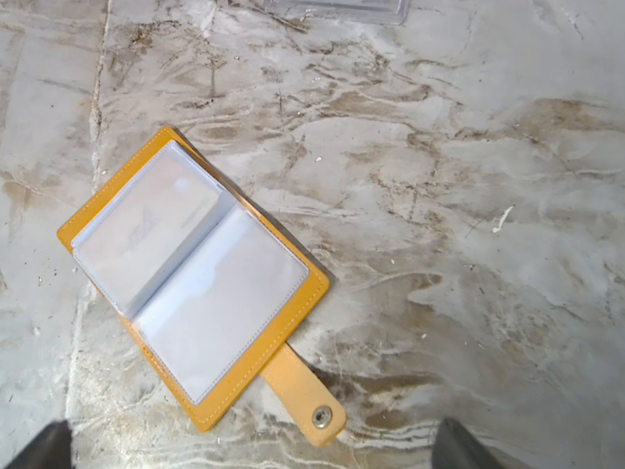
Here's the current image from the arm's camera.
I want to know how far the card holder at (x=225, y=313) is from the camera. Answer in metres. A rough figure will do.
0.26 metres.
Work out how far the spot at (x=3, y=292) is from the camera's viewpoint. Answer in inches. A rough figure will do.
11 inches.
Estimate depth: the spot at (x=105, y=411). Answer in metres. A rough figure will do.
0.26 metres.
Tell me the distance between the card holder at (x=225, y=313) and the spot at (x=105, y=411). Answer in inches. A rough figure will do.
3 inches.
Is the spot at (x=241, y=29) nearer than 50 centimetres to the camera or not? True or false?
True.
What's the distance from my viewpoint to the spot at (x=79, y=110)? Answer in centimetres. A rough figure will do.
32 centimetres.
